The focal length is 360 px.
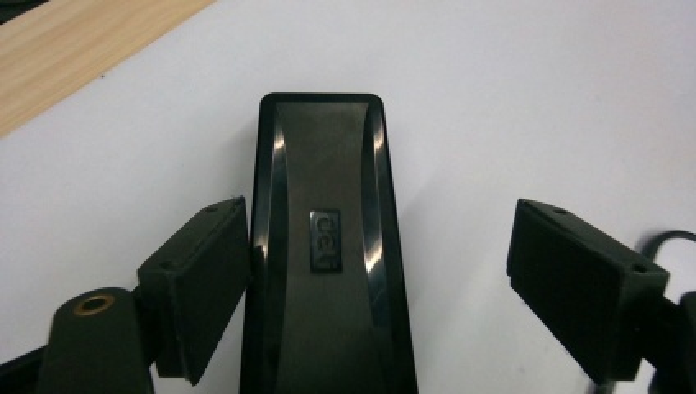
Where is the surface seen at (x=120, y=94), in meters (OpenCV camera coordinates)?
(-0.114, -0.052, 0.178)

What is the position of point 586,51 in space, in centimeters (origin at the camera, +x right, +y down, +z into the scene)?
(14.5, -8.9, 21.5)

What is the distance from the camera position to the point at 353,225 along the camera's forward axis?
12.2cm

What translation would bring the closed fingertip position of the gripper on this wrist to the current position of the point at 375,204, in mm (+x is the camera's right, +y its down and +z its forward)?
(0, -5, 12)

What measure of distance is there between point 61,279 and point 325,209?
0.358ft

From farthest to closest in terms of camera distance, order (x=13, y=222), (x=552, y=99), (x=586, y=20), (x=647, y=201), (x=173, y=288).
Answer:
(x=586, y=20)
(x=552, y=99)
(x=647, y=201)
(x=13, y=222)
(x=173, y=288)

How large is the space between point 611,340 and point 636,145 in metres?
0.168

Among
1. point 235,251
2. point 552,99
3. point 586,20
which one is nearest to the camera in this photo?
point 235,251

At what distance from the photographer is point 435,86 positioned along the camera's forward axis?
19.5cm

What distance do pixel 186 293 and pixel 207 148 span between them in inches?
4.58

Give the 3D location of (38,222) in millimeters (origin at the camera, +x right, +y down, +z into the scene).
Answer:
(-129, 10, 147)

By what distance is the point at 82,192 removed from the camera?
15.4 centimetres

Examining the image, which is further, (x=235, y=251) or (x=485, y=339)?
(x=485, y=339)

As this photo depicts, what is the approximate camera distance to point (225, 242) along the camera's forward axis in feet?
0.267

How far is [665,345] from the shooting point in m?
0.061

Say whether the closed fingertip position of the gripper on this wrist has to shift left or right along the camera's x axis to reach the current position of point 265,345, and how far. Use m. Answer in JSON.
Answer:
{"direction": "left", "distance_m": 0.034}

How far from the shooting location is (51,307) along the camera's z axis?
134 millimetres

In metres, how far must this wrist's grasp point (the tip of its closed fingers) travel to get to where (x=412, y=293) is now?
0.048

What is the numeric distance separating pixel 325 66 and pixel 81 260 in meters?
0.146

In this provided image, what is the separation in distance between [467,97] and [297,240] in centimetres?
13.0

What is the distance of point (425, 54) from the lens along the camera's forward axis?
20.5 cm

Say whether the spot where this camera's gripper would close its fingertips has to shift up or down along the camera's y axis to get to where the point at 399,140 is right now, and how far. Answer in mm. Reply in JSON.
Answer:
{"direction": "up", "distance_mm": 36}

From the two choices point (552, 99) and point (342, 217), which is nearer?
point (342, 217)

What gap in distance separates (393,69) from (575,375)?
165mm

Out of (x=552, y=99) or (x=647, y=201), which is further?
(x=552, y=99)

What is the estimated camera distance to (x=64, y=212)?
150 millimetres

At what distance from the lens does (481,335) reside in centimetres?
14.0
